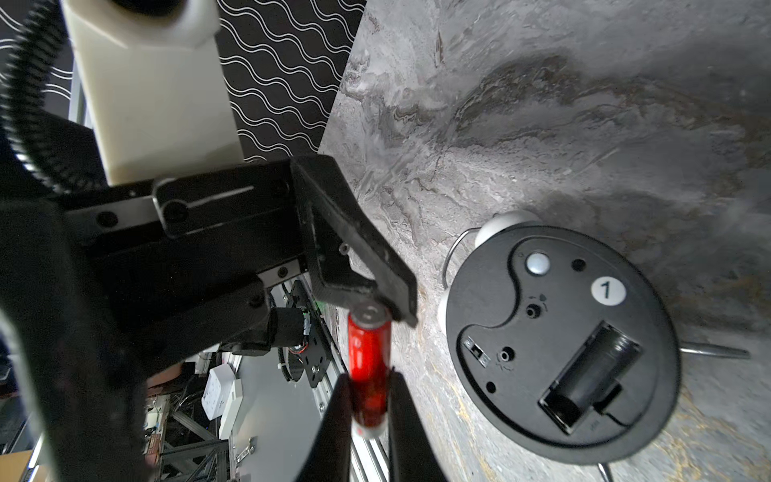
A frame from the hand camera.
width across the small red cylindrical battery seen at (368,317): 13 mm
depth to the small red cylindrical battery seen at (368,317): 83 mm
